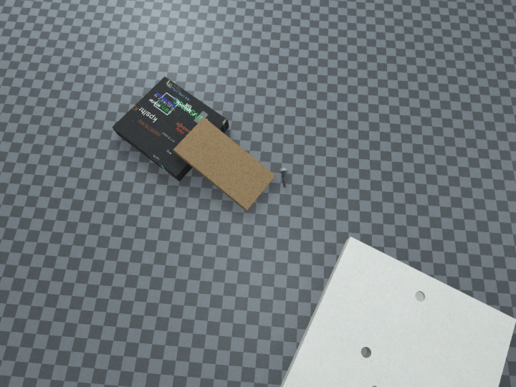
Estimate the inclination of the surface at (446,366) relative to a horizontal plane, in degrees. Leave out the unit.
0
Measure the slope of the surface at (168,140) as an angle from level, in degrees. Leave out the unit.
0
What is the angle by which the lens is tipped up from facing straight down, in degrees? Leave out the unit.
20
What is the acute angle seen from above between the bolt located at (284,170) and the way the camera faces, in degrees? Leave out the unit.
3
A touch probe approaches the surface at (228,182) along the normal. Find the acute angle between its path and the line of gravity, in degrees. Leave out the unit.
12
